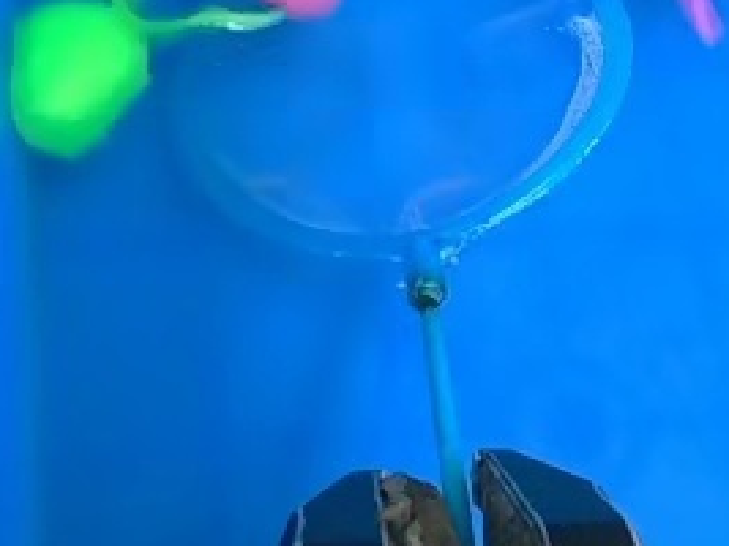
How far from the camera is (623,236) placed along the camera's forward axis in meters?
0.179

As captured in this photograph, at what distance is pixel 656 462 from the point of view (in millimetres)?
164

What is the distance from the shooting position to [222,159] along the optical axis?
168 millimetres

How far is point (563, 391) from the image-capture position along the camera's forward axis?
0.543 ft

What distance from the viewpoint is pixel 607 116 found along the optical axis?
0.183 m

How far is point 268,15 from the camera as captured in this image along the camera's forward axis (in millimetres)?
174

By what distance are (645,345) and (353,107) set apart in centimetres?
6.0

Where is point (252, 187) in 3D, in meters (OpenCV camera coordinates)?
(-0.017, -0.013, 0.167)

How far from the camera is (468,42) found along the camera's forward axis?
0.184m

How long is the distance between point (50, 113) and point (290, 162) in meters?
0.037

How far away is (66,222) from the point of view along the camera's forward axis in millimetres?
160

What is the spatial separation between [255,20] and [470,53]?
36 mm

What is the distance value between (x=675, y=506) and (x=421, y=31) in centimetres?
8.8

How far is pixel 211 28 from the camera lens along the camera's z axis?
17.4cm

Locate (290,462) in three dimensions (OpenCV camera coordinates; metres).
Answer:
(-0.010, 0.027, 0.149)

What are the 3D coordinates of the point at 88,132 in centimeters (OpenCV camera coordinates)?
(-4.0, -2.0, 15.8)
